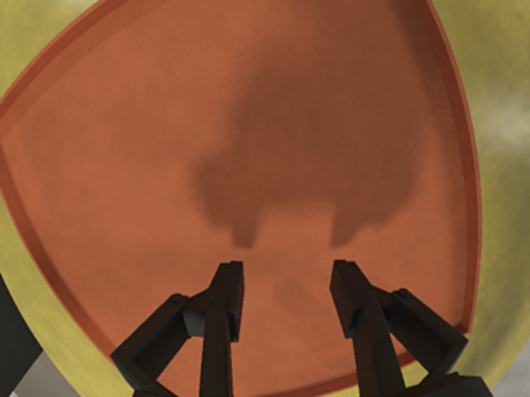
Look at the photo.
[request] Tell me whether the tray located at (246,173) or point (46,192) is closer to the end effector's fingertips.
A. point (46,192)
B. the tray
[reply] B
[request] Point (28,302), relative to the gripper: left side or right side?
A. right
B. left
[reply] B
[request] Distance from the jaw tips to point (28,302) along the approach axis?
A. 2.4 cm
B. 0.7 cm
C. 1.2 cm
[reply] A
